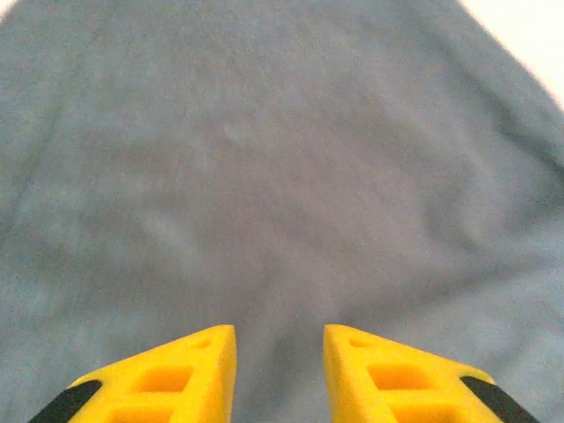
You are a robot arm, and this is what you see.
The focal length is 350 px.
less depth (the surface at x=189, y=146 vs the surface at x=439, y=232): the surface at x=189, y=146
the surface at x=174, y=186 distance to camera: 12.1 centimetres
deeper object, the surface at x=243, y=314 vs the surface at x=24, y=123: the surface at x=243, y=314
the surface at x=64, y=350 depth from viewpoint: 11.1 centimetres
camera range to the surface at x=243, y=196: 13.1 centimetres
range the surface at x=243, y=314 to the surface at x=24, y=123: 9.6 centimetres
